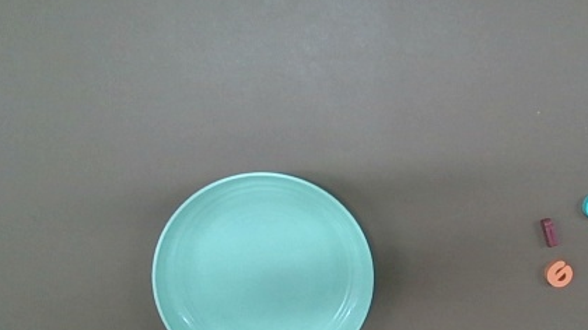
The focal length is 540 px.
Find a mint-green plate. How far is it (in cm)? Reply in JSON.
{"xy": [263, 271], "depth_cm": 50.7}
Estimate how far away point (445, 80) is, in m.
0.494
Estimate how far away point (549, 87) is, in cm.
50.2
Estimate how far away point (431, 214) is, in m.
0.514
